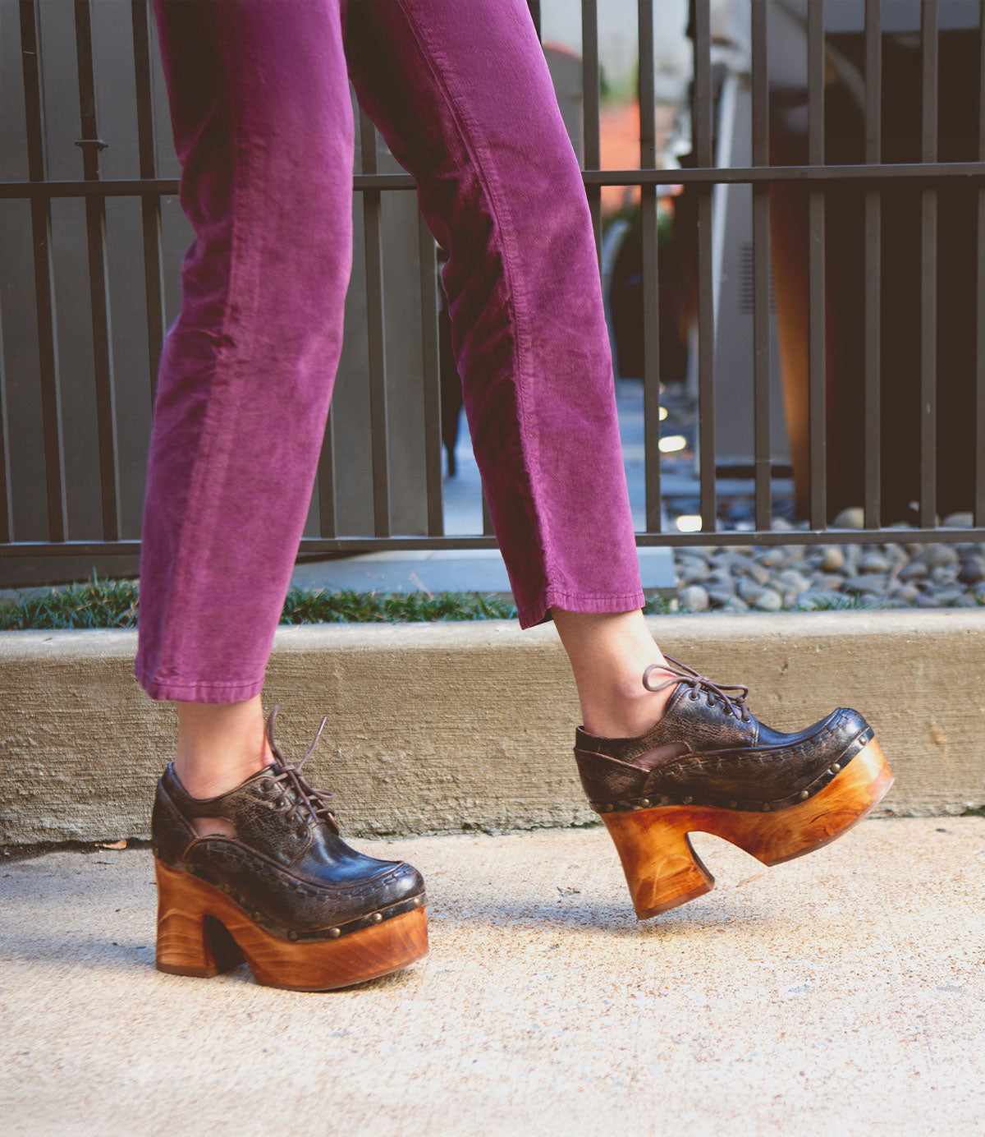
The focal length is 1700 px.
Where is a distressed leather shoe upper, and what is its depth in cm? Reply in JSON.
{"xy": [716, 752], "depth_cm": 140.5}
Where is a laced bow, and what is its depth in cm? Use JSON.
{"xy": [298, 779], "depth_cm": 138.2}
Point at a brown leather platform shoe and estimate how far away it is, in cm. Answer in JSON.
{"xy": [725, 784], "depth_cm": 140.4}
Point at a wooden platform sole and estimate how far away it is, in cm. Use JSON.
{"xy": [752, 832], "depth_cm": 141.1}
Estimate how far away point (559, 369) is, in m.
1.41
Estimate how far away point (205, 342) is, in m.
1.30
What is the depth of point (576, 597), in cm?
139.4
